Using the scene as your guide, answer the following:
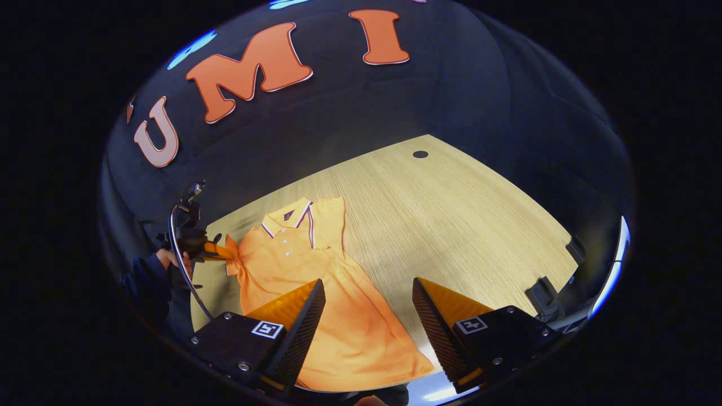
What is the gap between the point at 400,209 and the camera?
1.327 ft

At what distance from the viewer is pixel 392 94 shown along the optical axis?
0.460 meters

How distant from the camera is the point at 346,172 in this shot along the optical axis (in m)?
0.587

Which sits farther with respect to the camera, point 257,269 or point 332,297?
point 257,269

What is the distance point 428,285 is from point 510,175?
108.5 centimetres

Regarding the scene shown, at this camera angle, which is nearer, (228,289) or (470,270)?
(470,270)

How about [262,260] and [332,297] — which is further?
[262,260]

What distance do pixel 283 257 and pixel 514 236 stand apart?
0.496 m

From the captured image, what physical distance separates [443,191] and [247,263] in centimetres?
53.6

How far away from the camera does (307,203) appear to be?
1.631 ft

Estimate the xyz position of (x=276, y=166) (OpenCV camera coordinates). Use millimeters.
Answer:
(-291, -160, 552)

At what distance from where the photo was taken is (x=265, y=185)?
59.5 cm

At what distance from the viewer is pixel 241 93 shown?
1.010 ft

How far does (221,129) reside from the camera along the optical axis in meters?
0.367

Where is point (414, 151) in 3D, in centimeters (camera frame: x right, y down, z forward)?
(18.1, -21.9, 57.8)

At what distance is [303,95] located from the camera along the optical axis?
38.8 centimetres

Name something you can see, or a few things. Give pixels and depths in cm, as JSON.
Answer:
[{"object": "table", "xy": [451, 214], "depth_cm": 35.1}, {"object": "shirt", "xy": [347, 316], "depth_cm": 24.5}]

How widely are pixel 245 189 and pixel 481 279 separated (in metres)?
0.746
